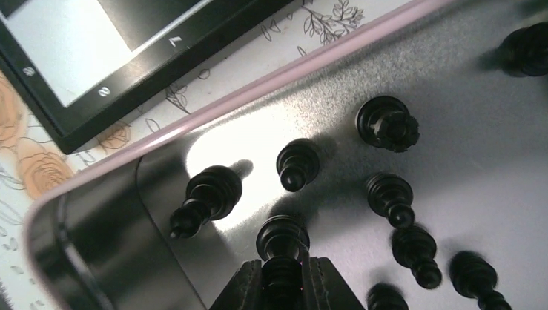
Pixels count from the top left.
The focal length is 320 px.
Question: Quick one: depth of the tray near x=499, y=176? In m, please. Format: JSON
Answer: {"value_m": 0.112}

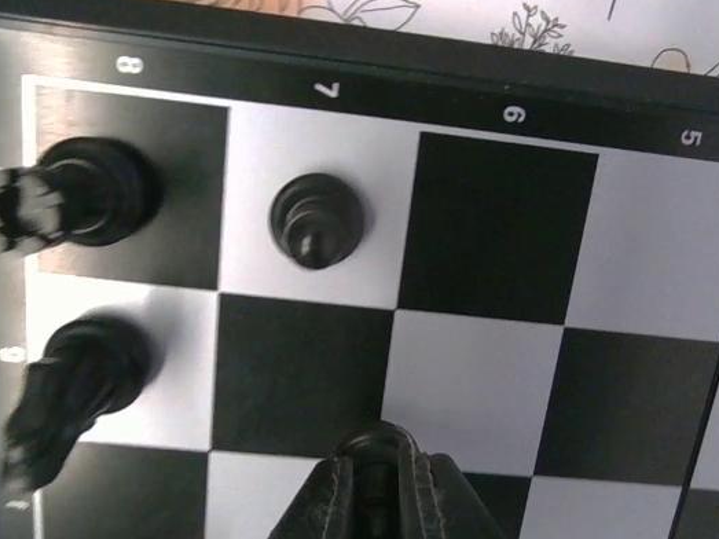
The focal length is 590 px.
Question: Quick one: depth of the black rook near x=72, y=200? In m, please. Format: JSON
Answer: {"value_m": 0.080}

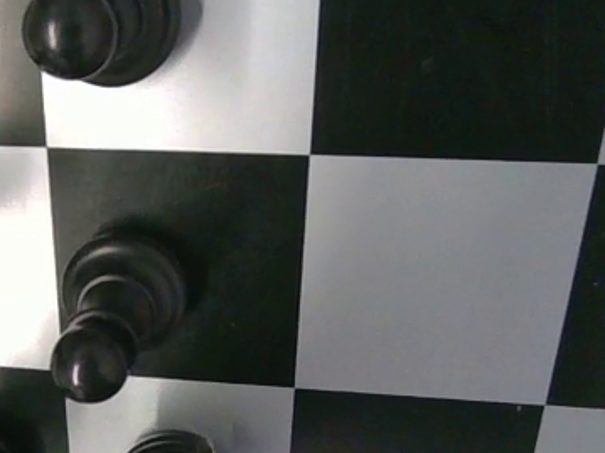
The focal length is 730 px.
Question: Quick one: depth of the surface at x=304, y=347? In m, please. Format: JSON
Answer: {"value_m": 0.095}

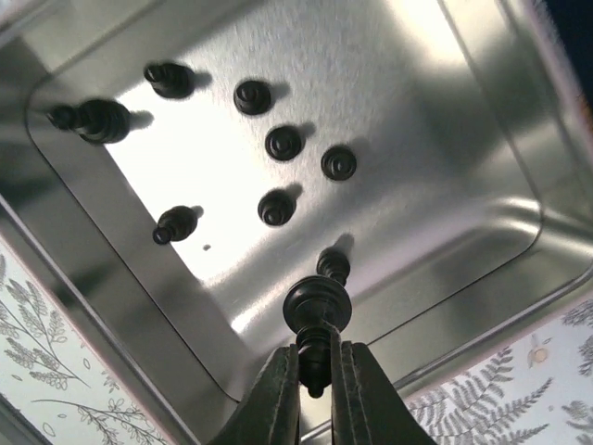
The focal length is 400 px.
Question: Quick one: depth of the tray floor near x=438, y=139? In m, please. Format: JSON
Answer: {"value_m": 0.178}

